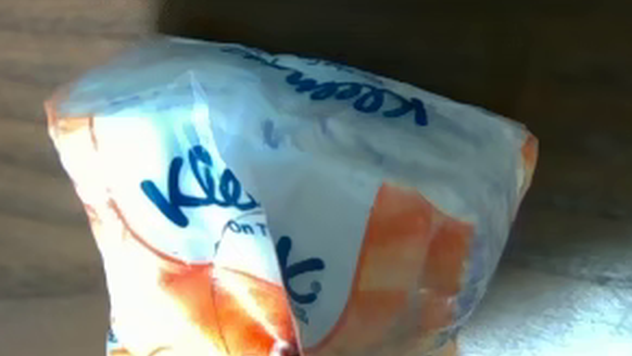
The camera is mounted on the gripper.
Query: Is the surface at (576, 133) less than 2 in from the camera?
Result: no
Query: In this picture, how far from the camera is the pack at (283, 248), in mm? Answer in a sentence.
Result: The depth of the pack at (283, 248) is 77 mm.
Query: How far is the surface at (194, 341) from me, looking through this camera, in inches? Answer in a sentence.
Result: The range from the camera to the surface at (194, 341) is 3.9 in.
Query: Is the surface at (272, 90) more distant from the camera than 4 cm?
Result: yes
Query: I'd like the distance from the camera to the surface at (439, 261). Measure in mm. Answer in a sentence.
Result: The surface at (439, 261) sits 76 mm from the camera.
